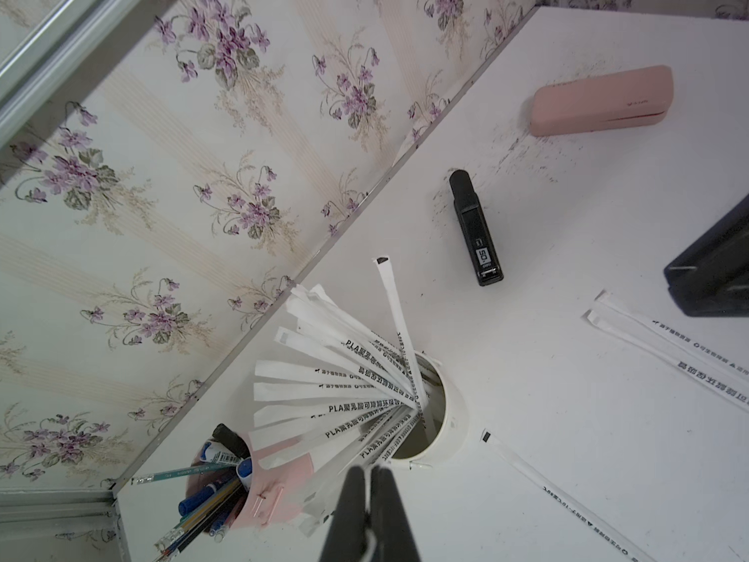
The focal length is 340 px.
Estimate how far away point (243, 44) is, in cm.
40.9
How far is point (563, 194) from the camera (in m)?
0.45
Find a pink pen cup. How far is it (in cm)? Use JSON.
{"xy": [278, 496], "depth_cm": 37.3}
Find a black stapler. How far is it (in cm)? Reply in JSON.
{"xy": [475, 233], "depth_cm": 43.4}
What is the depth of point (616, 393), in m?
0.34
